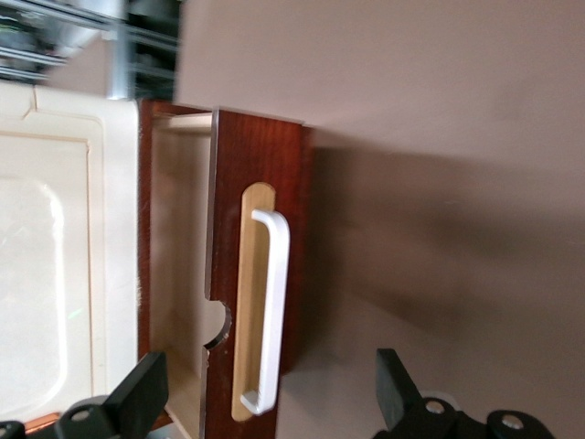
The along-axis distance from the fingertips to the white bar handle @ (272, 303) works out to 93 mm.
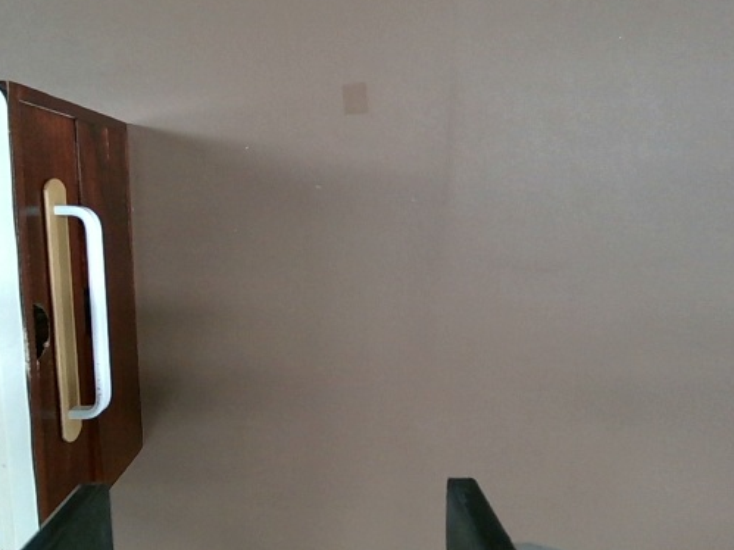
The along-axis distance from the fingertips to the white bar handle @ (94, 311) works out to 283 mm.
